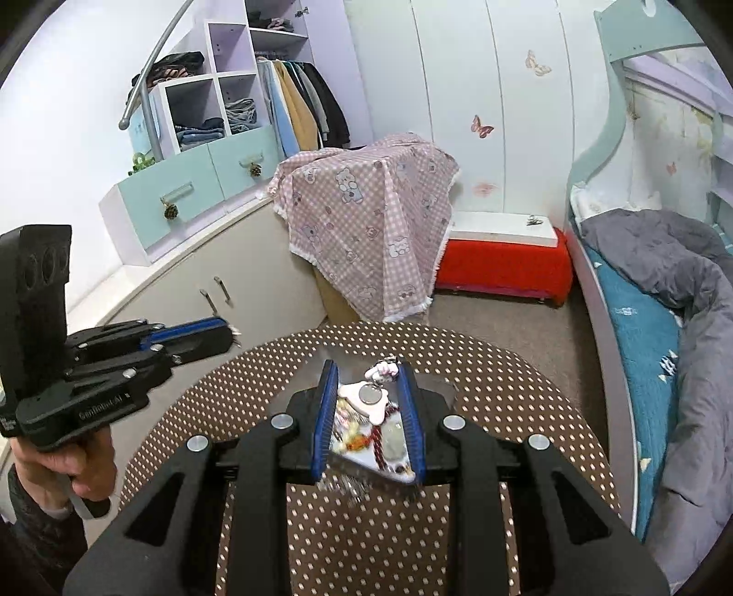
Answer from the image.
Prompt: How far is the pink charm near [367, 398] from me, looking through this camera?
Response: 12.0cm

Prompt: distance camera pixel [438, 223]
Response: 126.7cm

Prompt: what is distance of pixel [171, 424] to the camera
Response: 29.9cm

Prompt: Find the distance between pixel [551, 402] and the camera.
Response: 23.7cm

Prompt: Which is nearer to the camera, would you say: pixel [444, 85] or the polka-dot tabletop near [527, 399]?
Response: The polka-dot tabletop near [527, 399]

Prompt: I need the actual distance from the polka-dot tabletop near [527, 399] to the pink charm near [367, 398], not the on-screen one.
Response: 22.2cm

